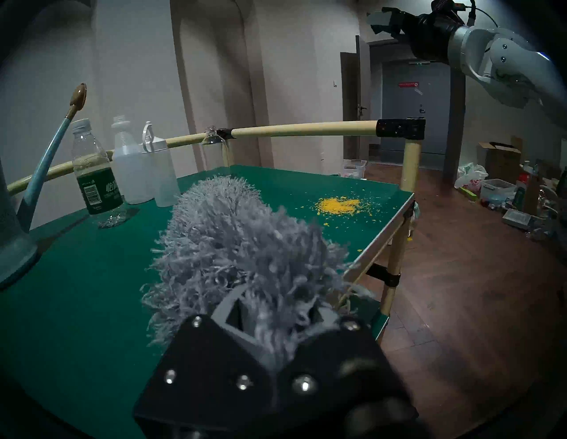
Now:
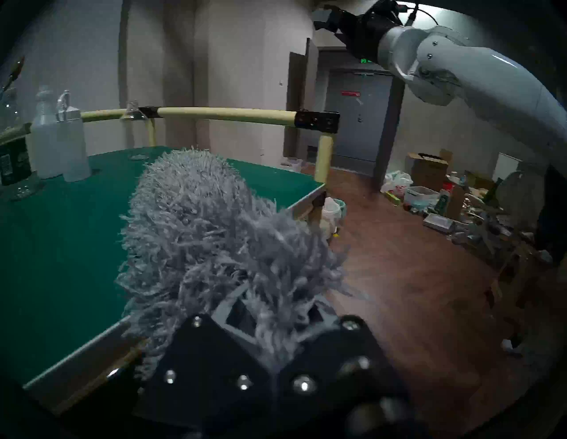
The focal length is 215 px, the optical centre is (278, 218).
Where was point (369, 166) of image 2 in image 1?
[438, 160]
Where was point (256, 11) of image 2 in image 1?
[302, 17]
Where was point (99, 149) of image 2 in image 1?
[175, 169]
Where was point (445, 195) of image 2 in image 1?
[521, 188]
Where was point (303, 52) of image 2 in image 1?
[354, 50]
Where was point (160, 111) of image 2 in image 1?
[234, 132]
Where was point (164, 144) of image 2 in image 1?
[234, 162]
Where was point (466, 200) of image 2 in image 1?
[541, 192]
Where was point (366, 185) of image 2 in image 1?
[437, 181]
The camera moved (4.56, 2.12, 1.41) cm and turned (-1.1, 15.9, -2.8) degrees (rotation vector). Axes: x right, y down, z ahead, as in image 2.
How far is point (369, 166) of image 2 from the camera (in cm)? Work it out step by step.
Match in image 1: (438, 160)
Lens distortion: too large to triangulate
Estimated depth: about 470.6 cm
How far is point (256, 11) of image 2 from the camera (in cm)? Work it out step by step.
Match in image 1: (302, 17)
Lens distortion: too large to triangulate
Estimated depth: about 191.0 cm
